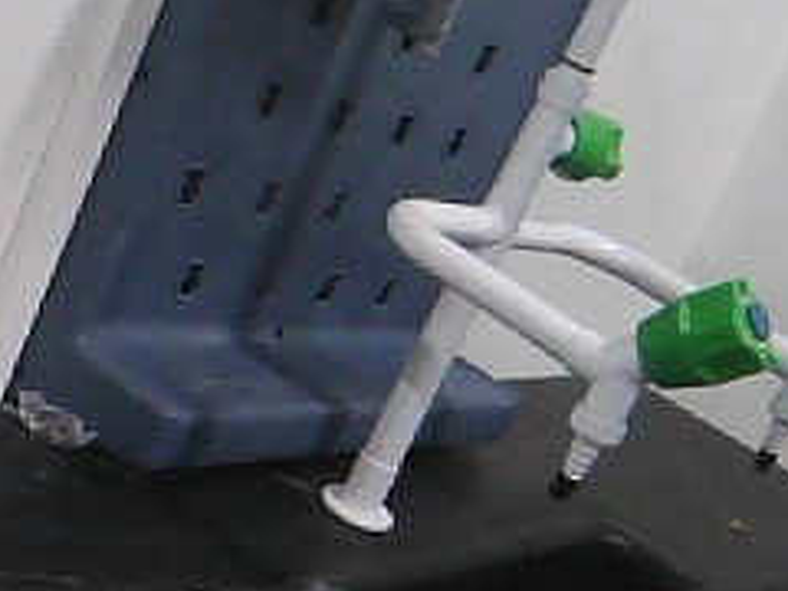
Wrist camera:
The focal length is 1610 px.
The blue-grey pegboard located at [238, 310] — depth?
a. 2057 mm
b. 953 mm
b. 953 mm
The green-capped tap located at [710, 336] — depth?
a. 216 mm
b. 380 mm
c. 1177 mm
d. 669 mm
d. 669 mm
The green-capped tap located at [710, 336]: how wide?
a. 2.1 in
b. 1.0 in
a. 2.1 in
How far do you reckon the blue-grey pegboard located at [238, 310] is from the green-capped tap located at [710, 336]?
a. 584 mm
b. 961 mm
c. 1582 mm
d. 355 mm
d. 355 mm
